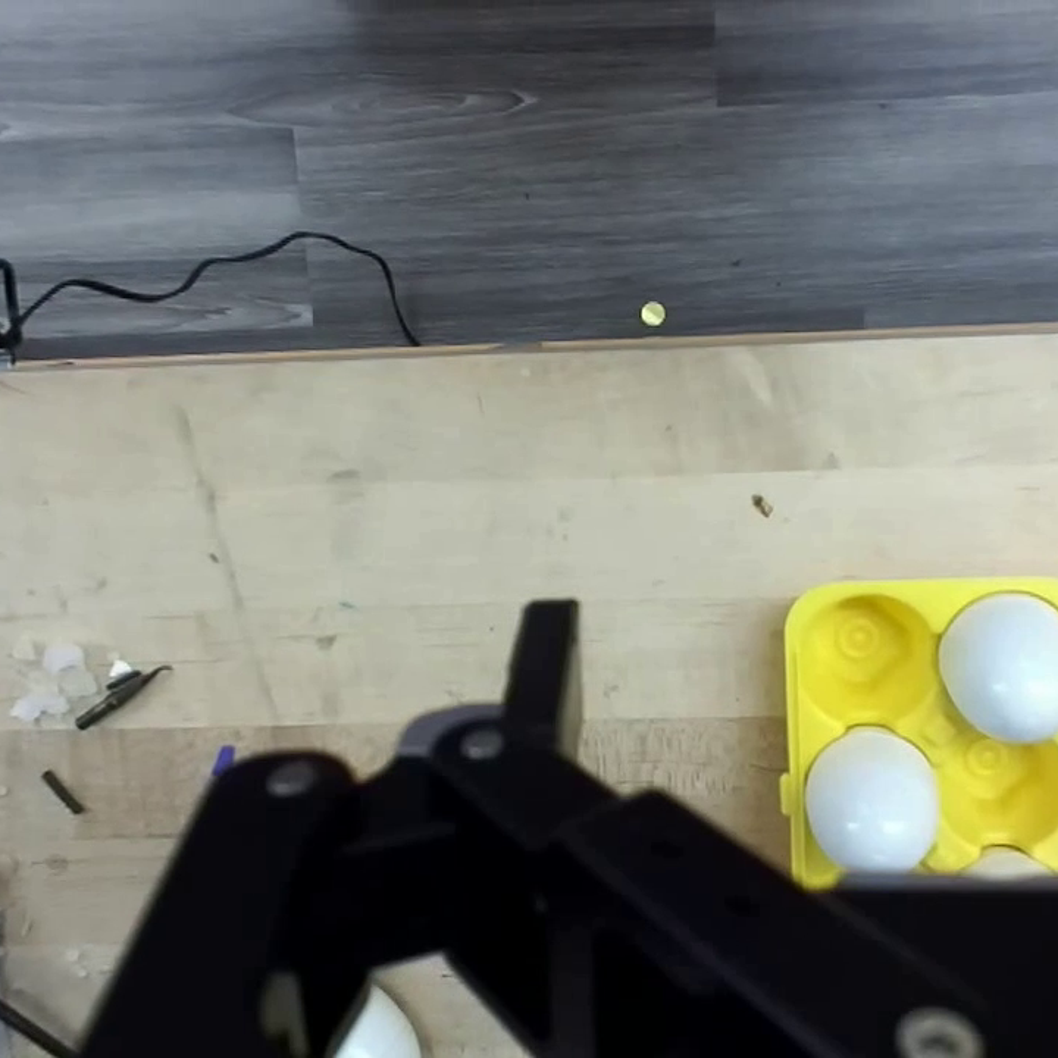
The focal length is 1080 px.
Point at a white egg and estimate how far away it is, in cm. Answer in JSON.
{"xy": [1014, 667], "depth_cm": 33.8}
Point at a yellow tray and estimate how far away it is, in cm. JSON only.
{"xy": [1005, 786], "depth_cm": 38.1}
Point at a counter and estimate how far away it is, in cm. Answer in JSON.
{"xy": [312, 516], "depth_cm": 39.3}
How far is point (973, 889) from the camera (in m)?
0.10
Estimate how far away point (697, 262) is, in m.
1.28
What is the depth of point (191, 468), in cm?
39.1
